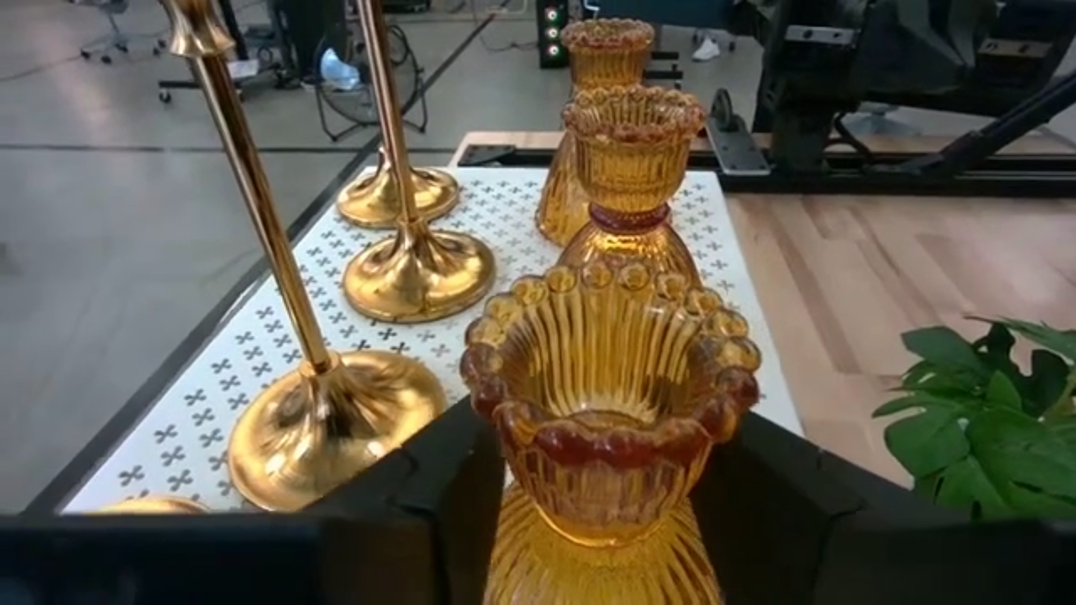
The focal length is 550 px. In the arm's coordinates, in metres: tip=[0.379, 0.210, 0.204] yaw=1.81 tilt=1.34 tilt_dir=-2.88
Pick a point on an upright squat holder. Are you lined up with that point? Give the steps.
Upright squat holder: pixel (609, 395)
Where the gripper would land if lowered straight down: (593, 403)
Offset right in the picture ≈ 0.003 m
Offset up in the picture ≈ -0.004 m
Picture right, in the arm's axes = (cos(yaw), sin(yaw)) = (cos(1.81), sin(1.81)) = (-0.237, 0.972)
Picture up, in the arm's axes = (-sin(yaw), cos(yaw)) = (-0.972, -0.237)
Move = offset right · picture right + offset up · picture up = 0.003 · (-0.237, 0.972) + (-0.004) · (-0.972, -0.237) = (0.003, 0.004) m
Goal = tip + move = (0.379, 0.210) + (0.003, 0.004) = (0.382, 0.214) m
Distance to move = √(0.003² + 0.004²) = 0.005 m
Lined up (within 0.02 m)? 0.005 < 0.02, so yes
